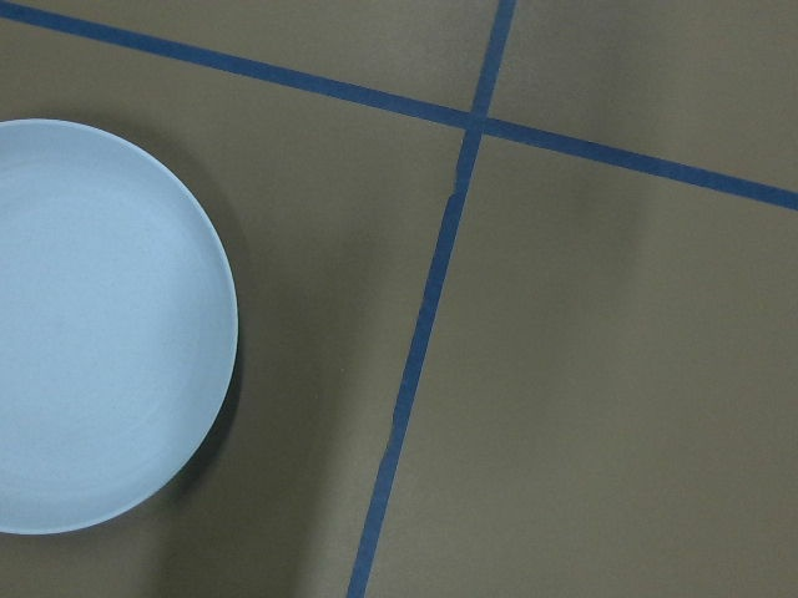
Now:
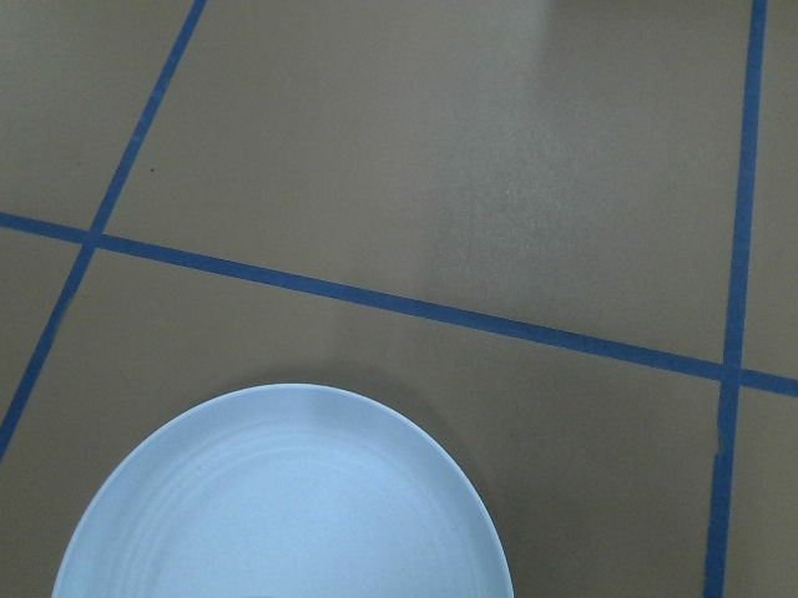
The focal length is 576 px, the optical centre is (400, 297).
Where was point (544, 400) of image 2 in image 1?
[300, 145]
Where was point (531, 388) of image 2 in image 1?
[290, 133]
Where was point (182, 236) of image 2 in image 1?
out of view
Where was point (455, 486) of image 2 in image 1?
[200, 216]
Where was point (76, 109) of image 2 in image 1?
out of view
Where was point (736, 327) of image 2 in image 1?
[489, 76]
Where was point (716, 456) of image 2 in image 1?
[450, 197]
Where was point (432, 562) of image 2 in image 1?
[188, 284]
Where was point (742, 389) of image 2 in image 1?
[484, 136]
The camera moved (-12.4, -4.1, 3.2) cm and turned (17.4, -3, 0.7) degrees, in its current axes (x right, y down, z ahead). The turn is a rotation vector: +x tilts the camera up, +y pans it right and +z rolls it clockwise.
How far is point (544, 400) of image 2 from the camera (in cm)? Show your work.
In image 1: (300, 145)
Lens distortion: small
Corrected for the turn = (300, 145) rotated by (-17.4, 3, -0.7) degrees = (333, 325)
Shift in x = 333 - 544 = -211 px
Pixels from centre = 333 - 400 = -67 px
Depth = (focal length * move right - pixels from centre * move ahead) / shift = (576 * (-12.4) - (-67) * 3.2) / (-211) = (-7142.4 - (-214.4)) / (-211) = -6928 / (-211) = 32.8 cm
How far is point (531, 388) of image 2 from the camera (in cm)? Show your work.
In image 1: (290, 133)
Lens distortion: small
Corrected for the turn = (290, 133) rotated by (-17.4, 3, -0.7) degrees = (324, 314)
Shift in x = 324 - 531 = -207 px
Pixels from centre = 324 - 400 = -76 px
Depth = (focal length * move right - pixels from centre * move ahead) / shift = (576 * (-12.4) - (-76) * 3.2) / (-207) = (-7142.4 - (-243.2)) / (-207) = -6899.2 / (-207) = 33.3 cm
